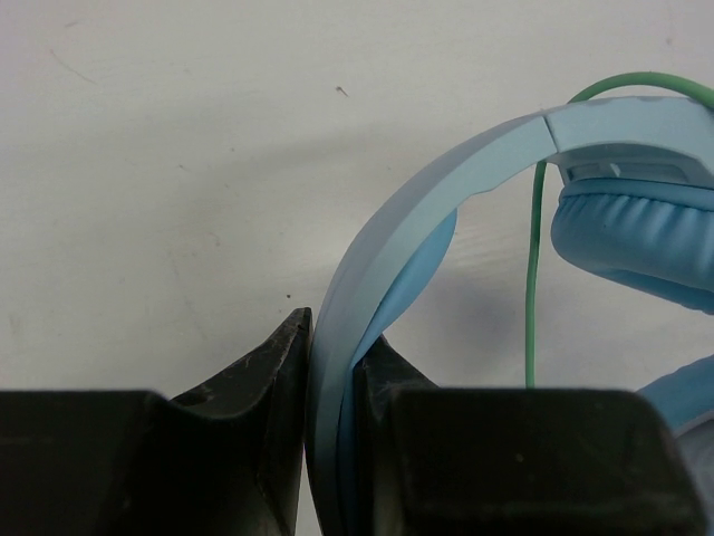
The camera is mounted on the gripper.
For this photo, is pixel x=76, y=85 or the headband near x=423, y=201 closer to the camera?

the headband near x=423, y=201

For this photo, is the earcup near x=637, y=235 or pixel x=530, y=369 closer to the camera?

the earcup near x=637, y=235

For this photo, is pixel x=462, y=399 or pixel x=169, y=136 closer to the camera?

pixel x=462, y=399

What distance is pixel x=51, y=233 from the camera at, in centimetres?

~29.1 cm

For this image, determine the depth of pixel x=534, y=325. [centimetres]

~30.9 cm

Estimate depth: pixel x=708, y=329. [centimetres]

~31.9 cm

